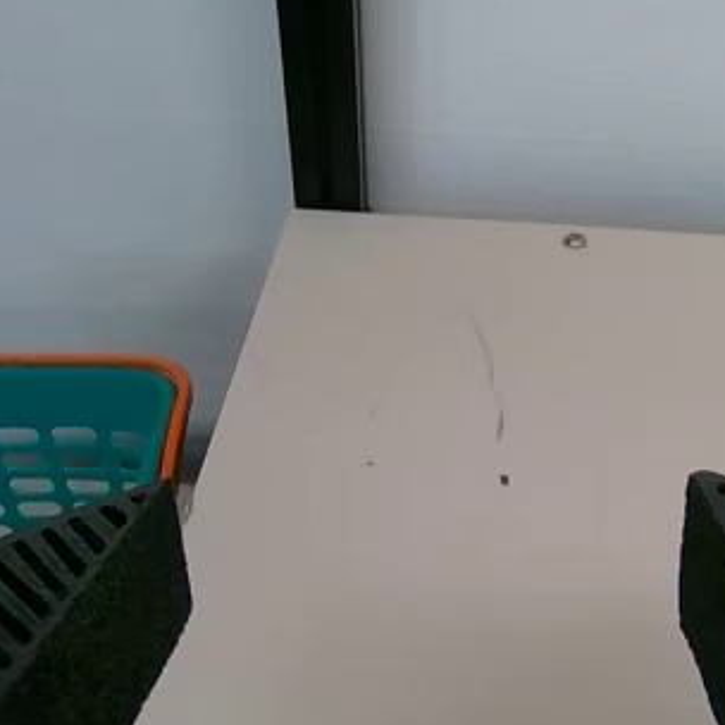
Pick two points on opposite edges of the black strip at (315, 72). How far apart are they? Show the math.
Real size ≈ 4.0 cm
Opposite edges: (285, 74), (359, 70)
Size in pixels = √((359 - 285)² + (74 - 70)²) = 74 px
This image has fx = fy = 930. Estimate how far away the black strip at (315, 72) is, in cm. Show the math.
Depth = focal length · real size / size in pixels = 930 · 4.0 / 74 = 50.3 cm
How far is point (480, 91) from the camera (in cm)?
55.1
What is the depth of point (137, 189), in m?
0.595
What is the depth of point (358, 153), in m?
0.541
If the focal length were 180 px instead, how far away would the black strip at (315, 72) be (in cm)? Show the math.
Depth = focal length · real size / size in pixels = 180 · 4.0 / 74 = 9.7 cm
